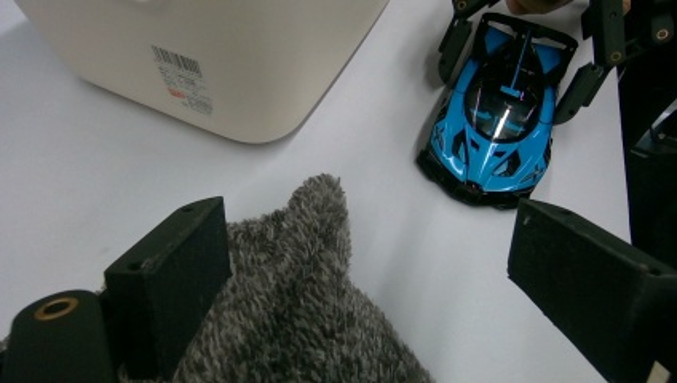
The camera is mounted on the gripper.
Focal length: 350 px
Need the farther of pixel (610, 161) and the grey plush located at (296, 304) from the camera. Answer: pixel (610, 161)
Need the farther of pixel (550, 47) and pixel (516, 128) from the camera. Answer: pixel (550, 47)
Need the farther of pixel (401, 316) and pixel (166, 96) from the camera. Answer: pixel (166, 96)
